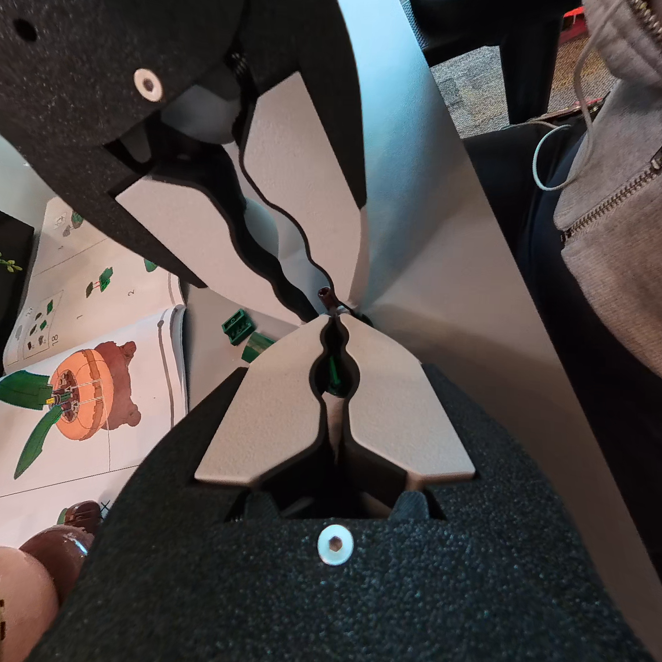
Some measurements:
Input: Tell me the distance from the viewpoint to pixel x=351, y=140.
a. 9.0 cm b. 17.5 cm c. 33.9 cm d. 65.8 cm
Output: a
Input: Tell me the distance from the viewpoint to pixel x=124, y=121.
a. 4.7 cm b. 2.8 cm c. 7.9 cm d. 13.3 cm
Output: c
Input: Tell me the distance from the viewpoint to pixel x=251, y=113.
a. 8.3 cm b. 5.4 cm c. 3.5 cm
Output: a
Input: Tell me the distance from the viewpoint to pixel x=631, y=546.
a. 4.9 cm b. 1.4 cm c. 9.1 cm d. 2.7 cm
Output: c
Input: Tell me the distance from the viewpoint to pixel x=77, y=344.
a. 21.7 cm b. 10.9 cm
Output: a
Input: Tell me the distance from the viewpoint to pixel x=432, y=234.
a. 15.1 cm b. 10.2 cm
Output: a
